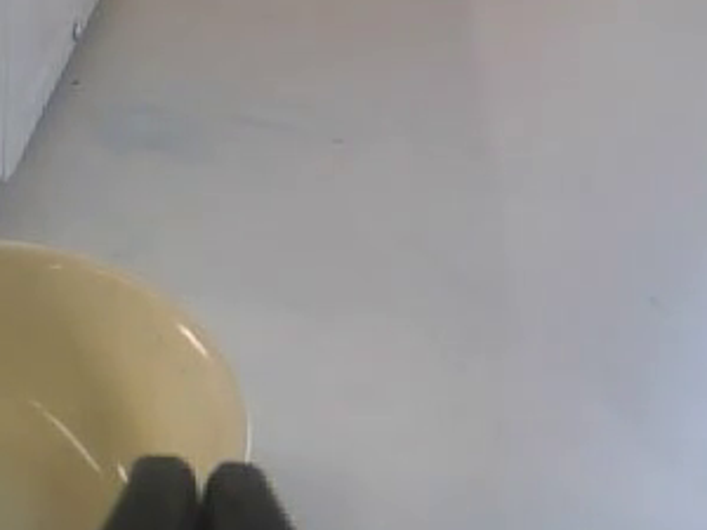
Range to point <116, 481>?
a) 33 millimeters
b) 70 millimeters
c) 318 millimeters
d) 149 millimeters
c
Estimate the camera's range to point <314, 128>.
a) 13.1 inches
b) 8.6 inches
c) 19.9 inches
c
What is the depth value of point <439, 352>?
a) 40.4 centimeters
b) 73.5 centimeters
a
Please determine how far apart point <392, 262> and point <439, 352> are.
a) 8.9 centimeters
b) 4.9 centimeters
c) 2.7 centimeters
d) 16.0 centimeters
b
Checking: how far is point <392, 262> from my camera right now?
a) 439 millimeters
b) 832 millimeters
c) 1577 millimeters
a
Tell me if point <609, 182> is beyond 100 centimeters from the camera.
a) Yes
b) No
b
